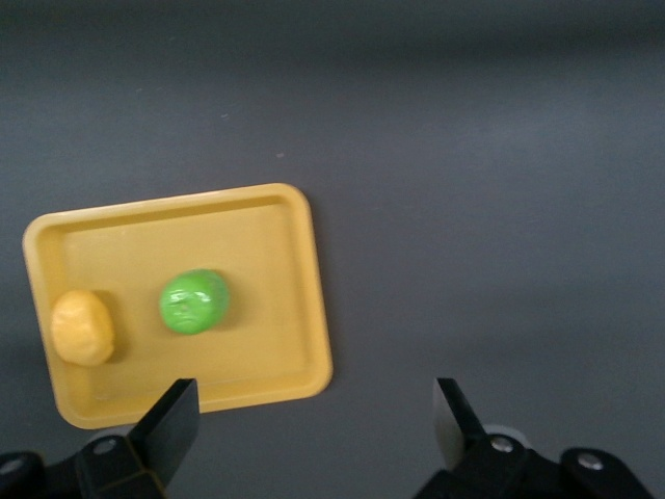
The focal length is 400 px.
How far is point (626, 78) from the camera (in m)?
0.513
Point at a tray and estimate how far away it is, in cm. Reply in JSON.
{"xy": [266, 353], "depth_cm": 51.7}
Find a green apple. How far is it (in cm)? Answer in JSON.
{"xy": [194, 296], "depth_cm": 44.8}
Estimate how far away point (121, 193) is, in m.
0.490
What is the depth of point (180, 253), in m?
0.500
